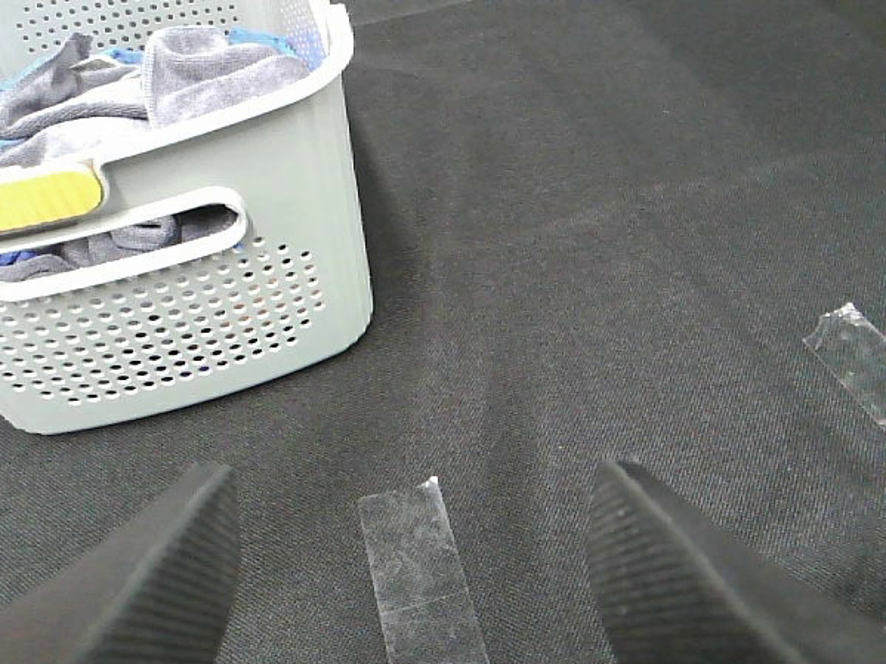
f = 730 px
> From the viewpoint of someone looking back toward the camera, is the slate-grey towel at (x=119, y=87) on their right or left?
right
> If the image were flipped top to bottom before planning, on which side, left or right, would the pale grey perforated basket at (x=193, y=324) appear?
left
